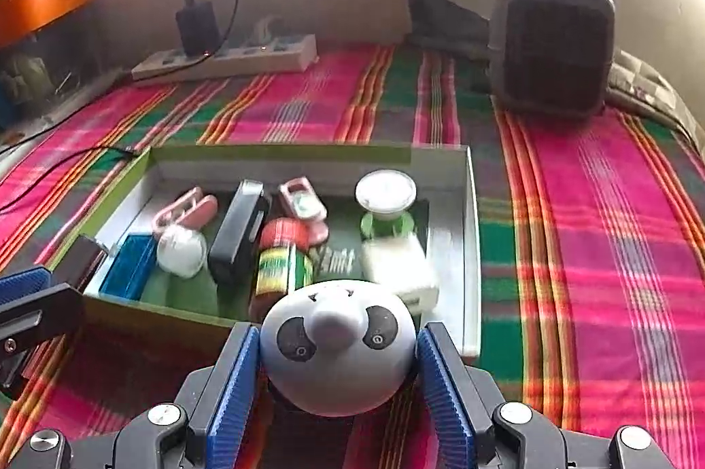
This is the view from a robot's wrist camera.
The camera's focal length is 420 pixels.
Using the camera axes x right, y down, z forward, what are the x, y, z coordinates of the white panda-faced ball in mm?
=> 1, 33, 110
Give me the signed offset of the heater from the camera along each of the axes x right, y down, z forward, in mm.
=> 191, -161, 306
